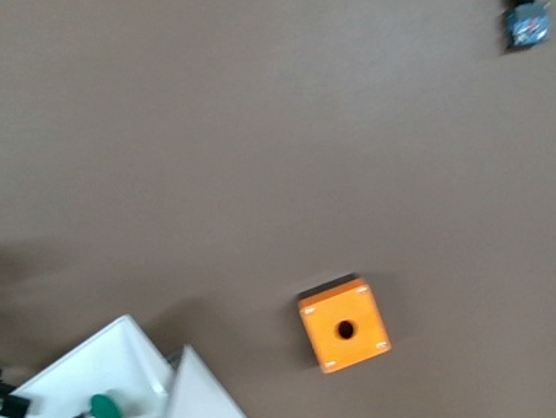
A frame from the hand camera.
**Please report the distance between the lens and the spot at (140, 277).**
62.6 centimetres.

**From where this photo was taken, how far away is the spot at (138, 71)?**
60.4 centimetres.

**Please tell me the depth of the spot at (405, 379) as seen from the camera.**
64.9 centimetres.

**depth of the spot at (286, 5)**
60.1 centimetres.

